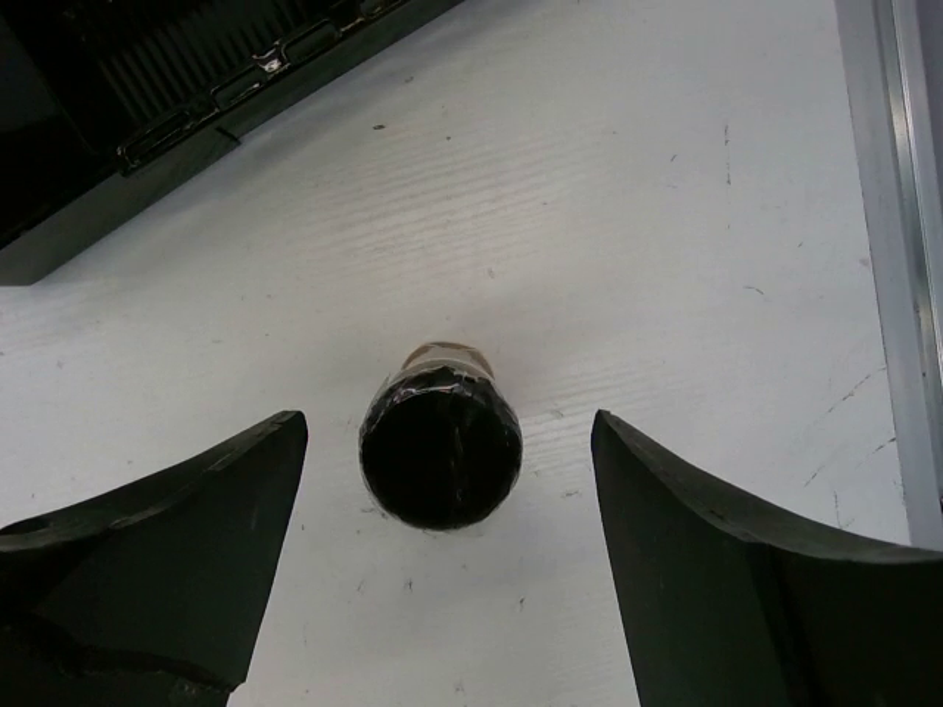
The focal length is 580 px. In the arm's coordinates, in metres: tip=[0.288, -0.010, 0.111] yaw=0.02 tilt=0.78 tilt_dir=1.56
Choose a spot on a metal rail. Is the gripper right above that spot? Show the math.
Metal rail: at (899, 221)
Where the gripper would land: (447, 426)
Error right in the picture ≈ 0.196 m
Error up in the picture ≈ 0.068 m
Picture right, in the arm's axes = (cos(yaw), sin(yaw)) = (cos(0.02), sin(0.02)) = (1.000, 0.020)
Picture up, in the arm's axes = (-sin(yaw), cos(yaw)) = (-0.020, 1.000)
Move = error right × picture right + error up × picture up = 0.196 × (1.000, 0.020) + 0.068 × (-0.020, 1.000) = (0.195, 0.072) m
New position = tip + move = (0.288, -0.010) + (0.195, 0.072) = (0.483, 0.062) m
Distance to move = √(0.195² + 0.072²) = 0.208 m
Lined up (within 0.02 m)? 0.208 ≥ 0.02, so no
